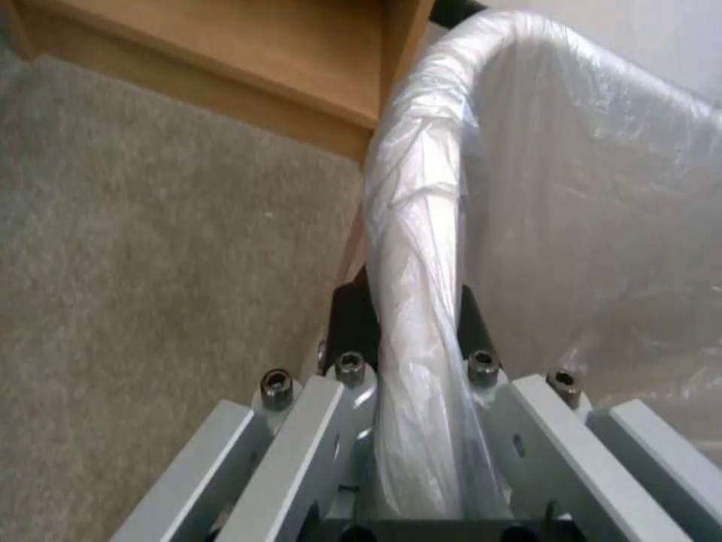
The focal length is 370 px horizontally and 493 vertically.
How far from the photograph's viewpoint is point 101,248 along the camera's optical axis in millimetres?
339

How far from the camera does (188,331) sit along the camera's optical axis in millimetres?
338

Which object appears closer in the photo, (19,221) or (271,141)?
(19,221)

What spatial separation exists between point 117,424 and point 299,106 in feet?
0.964

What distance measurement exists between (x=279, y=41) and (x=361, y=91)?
0.103 m

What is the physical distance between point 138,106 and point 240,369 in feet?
0.815

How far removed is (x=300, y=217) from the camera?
0.415 meters

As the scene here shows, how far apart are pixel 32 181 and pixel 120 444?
0.206 m

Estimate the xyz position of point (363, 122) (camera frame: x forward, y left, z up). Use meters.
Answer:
(0.421, -0.004, 0.127)

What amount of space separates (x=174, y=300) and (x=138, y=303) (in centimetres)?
3.0

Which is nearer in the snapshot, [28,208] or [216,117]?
[28,208]

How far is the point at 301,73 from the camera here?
1.359 feet

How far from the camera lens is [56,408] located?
288mm

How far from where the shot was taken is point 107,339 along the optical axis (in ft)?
1.037

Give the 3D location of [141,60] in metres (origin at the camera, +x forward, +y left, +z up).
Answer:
(0.392, 0.236, 0.169)

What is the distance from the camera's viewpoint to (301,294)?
38.5cm

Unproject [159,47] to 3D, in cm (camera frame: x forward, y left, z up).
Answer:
(37.9, 20.9, 17.4)

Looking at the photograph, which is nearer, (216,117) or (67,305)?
(67,305)

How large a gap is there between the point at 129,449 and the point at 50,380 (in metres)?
0.076

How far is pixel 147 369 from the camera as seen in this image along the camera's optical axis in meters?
0.318

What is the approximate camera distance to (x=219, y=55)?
0.390m
